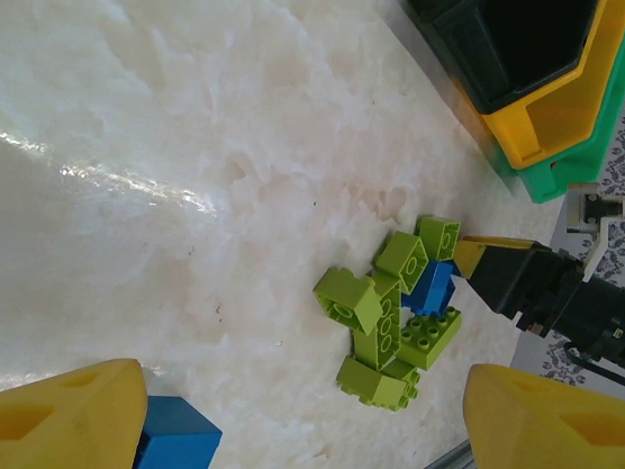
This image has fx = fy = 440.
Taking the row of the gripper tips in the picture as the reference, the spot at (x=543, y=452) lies below it.
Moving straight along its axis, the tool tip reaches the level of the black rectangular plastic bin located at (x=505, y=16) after 0.295 m.
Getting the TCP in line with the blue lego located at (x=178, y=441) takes 0.050 m to the left and 0.080 m down.
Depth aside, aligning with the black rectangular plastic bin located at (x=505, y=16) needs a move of 0.150 m to the right and 0.067 m up.
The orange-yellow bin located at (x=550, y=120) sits 0.407 m from the camera.
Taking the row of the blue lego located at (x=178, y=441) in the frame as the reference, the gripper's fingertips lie above it.
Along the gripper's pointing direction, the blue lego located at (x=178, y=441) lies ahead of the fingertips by 0.047 m.
